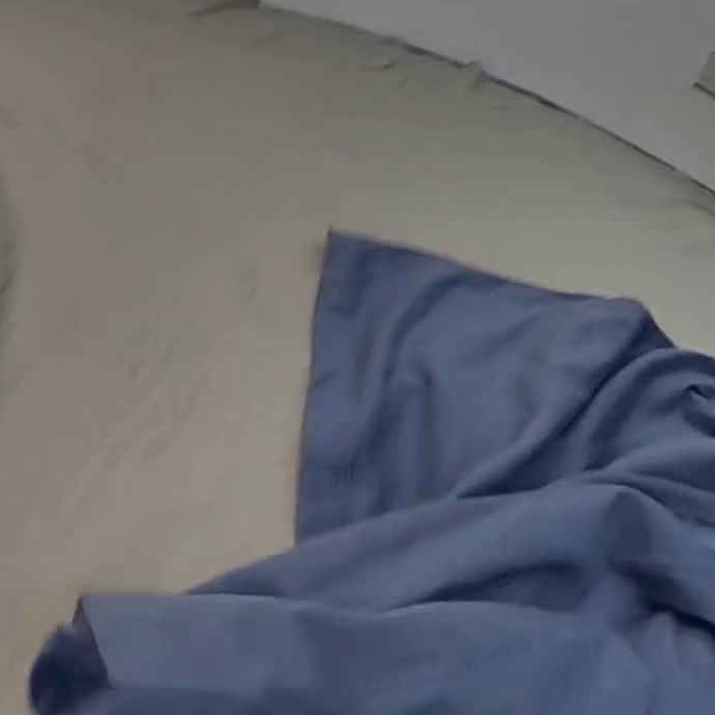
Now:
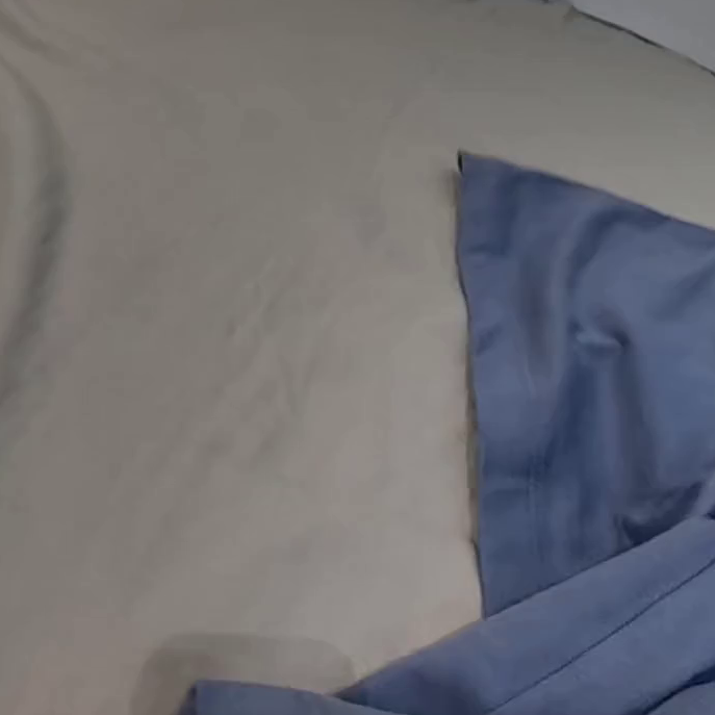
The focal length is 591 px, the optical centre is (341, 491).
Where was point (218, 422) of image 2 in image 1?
[121, 434]
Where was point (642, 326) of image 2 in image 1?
[446, 370]
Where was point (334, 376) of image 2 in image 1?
[206, 405]
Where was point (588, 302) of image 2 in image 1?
[409, 352]
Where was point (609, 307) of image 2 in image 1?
[423, 356]
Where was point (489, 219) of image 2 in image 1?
[344, 285]
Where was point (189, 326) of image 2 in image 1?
[105, 366]
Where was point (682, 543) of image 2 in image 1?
[434, 512]
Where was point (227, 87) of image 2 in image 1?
[148, 163]
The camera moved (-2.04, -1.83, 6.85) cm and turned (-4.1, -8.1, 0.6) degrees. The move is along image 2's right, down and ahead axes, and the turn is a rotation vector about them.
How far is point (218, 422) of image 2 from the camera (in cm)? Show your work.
Match in image 1: (121, 434)
Lens distortion: too large to triangulate
Depth: about 15.7 cm
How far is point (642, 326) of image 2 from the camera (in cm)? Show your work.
Match in image 1: (446, 370)
Lens distortion: too large to triangulate
Depth: about 19.2 cm
